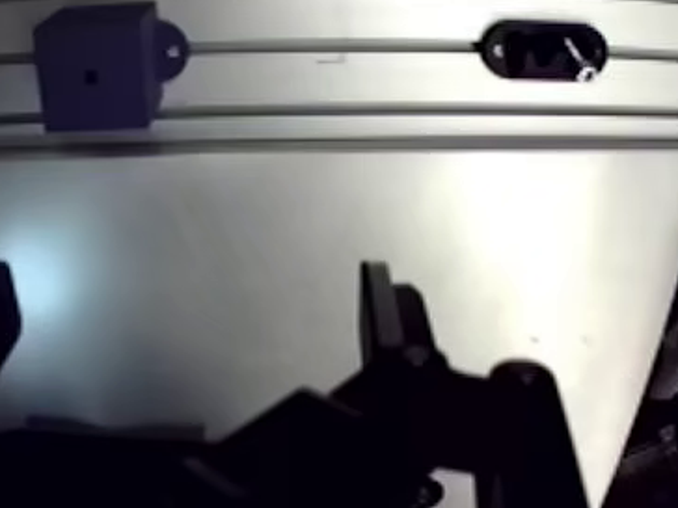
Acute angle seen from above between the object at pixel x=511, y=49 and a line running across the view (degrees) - 3°
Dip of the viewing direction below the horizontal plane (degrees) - 62°
